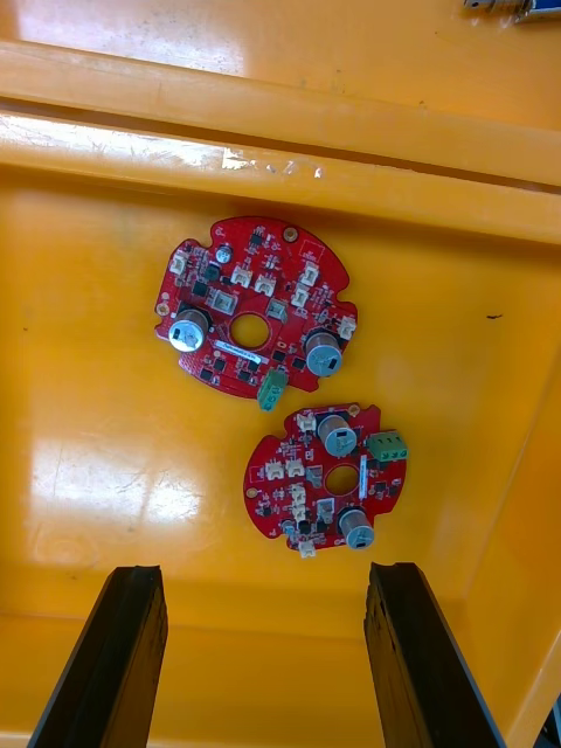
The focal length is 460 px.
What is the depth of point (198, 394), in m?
0.24
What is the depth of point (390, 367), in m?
0.24
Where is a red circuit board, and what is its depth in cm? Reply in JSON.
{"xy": [275, 258], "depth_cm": 20.6}
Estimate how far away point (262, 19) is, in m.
0.18
